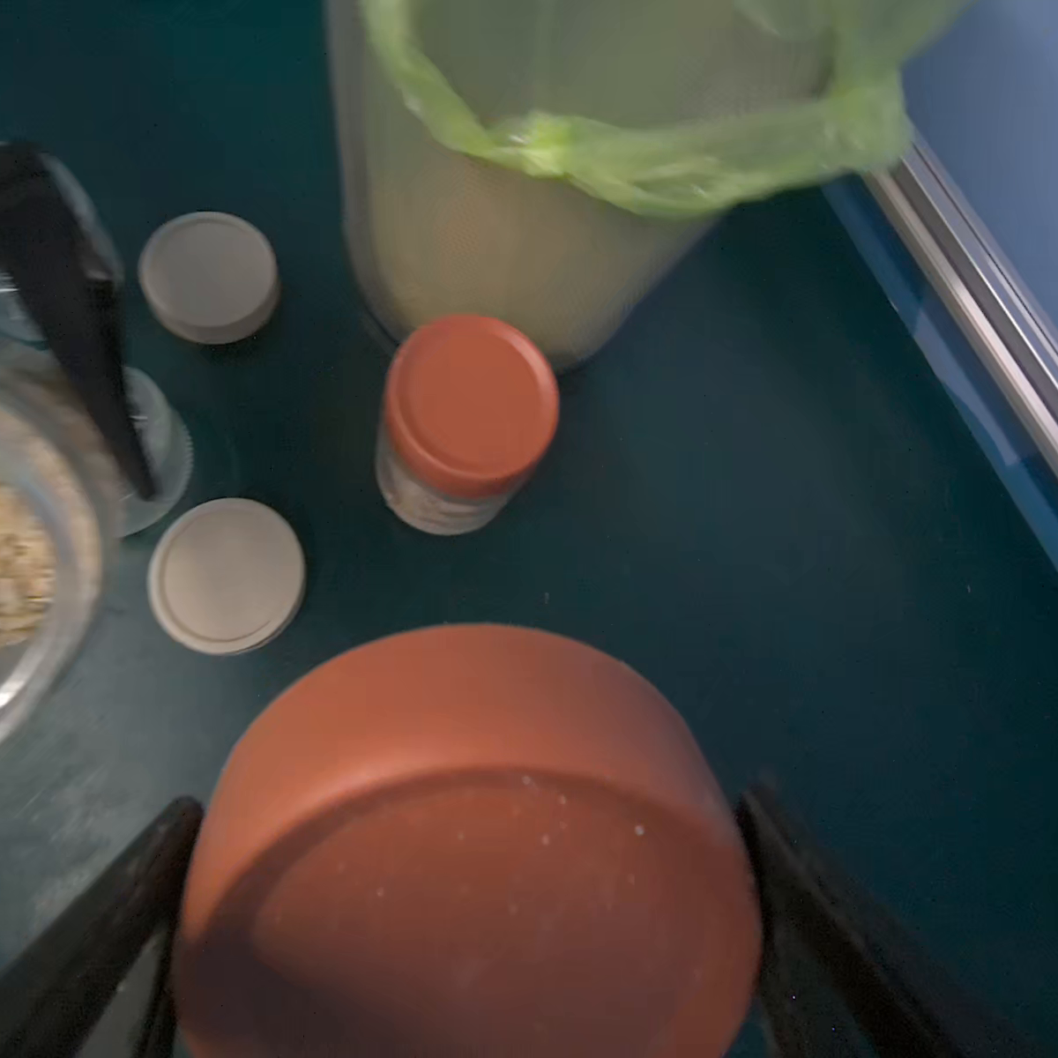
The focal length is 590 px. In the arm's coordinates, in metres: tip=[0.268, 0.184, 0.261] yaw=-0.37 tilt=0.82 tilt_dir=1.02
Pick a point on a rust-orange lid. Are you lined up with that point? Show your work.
Rust-orange lid: at (467, 880)
Spot straight below the gripper: (455, 833)
Offset right in the picture ≈ -0.003 m
Offset up in the picture ≈ -0.001 m
Picture right, in the arm's axes = (cos(yaw), sin(yaw)) = (cos(-0.37), sin(-0.37)) = (0.932, -0.362)
Picture up, in the arm's axes = (-sin(yaw), cos(yaw)) = (0.362, 0.932)
Move = offset right × picture right + offset up × picture up = -0.003 × (0.932, -0.362) + (-0.001) × (0.362, 0.932) = (-0.003, 0.000) m
Goal = tip + move = (0.268, 0.184) + (-0.003, 0.000) = (0.265, 0.184) m
Distance to move = √((-0.003)² + 0.000²) = 0.003 m
Lined up (within 0.02 m)? 0.003 < 0.02, so yes
